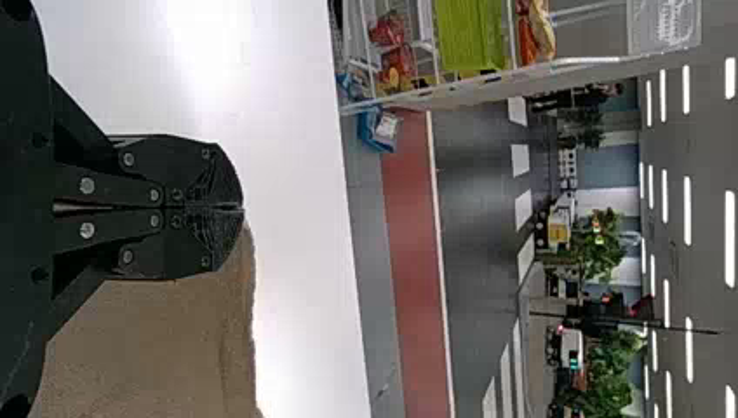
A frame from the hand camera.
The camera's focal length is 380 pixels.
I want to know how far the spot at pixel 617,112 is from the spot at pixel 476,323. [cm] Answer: Around 992.4 cm.
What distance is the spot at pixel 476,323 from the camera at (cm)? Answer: The spot at pixel 476,323 sits about 412.9 cm away.
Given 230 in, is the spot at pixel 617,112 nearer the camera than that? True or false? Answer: False.
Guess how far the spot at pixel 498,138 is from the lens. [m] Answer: Its depth is about 5.488 m.
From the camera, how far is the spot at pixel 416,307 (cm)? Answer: Close to 276.7 cm.
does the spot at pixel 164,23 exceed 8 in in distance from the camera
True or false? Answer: True.
